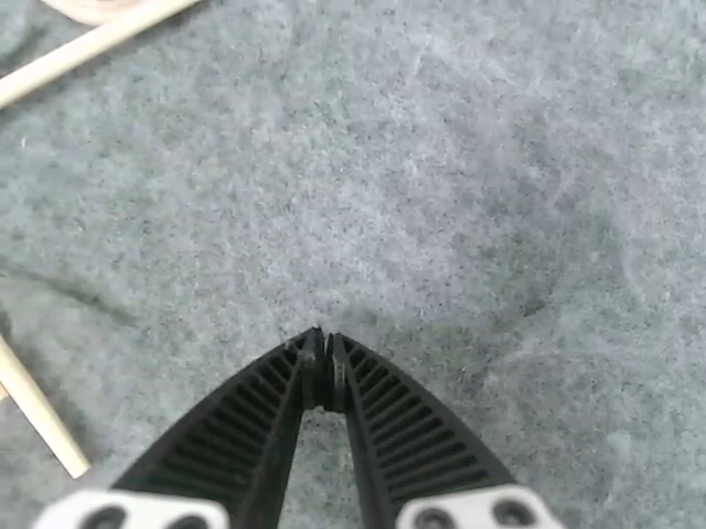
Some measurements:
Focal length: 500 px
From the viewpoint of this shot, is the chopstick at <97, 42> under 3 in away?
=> no
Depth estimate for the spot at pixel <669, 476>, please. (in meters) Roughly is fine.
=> 0.15 m
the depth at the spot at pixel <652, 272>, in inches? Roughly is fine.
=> 7 in
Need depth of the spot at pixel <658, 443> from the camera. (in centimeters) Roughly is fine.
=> 16 cm
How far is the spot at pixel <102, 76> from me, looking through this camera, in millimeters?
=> 151 mm
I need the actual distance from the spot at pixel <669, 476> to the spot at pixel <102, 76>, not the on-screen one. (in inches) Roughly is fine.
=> 8 in
